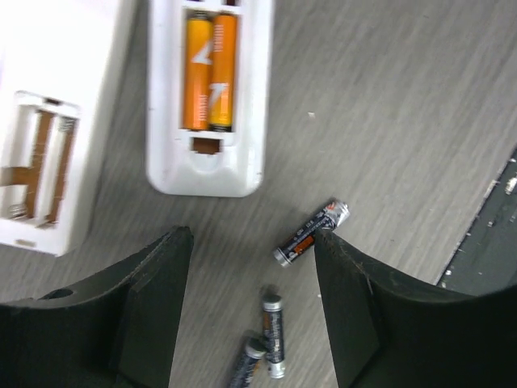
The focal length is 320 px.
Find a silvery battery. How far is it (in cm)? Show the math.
Position in the image: (254, 352)
Edge pixels: (238, 360), (256, 369)
Size in pixels = √((256 - 238)² + (369 - 360)²) = 20 px
Physical size ≈ 1.0 cm
Distance from the camera = focal length × physical size / size in pixels = 320 × 1.0 / 20 = 16.0 cm
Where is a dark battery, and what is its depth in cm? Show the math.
Position in the image: (334, 213)
Edge pixels: (278, 259), (345, 204)
Size in pixels = √((345 - 278)² + (259 - 204)²) = 87 px
Physical size ≈ 4.4 cm
Distance from the camera = focal length × physical size / size in pixels = 320 × 4.4 / 87 = 16.2 cm
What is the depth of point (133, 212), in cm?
14.8
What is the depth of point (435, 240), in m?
0.170
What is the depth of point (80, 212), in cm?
13.4
